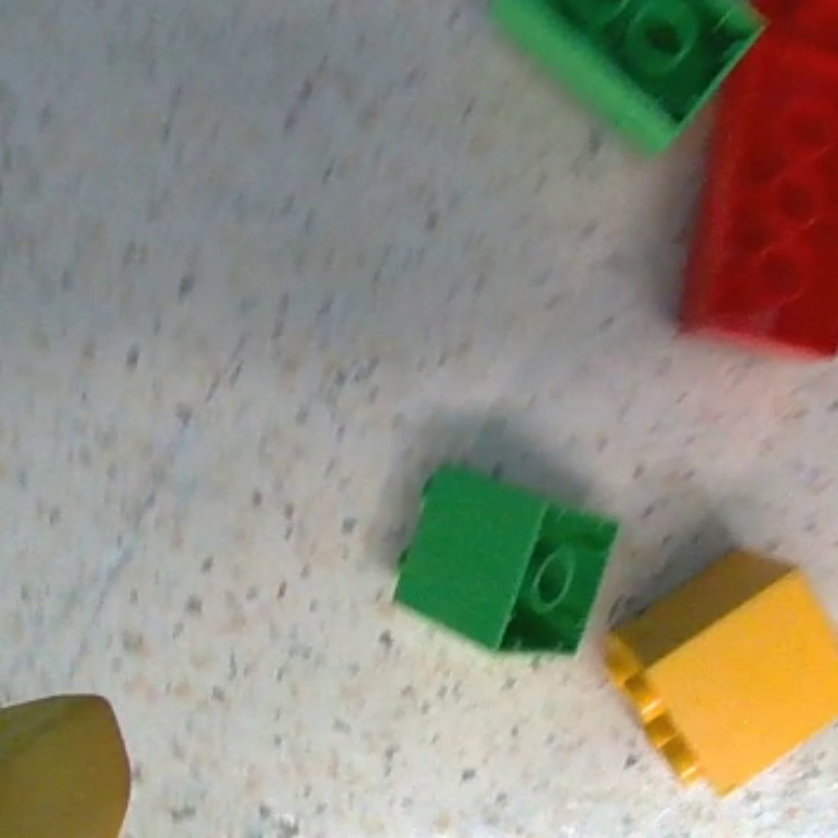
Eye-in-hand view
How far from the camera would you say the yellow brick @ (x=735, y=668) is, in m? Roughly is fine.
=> 0.19 meters
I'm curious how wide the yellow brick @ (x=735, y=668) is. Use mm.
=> 46 millimeters
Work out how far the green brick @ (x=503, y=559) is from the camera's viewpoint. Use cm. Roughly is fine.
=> 18 centimeters
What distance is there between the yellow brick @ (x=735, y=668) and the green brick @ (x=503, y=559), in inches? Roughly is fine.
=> 2 inches
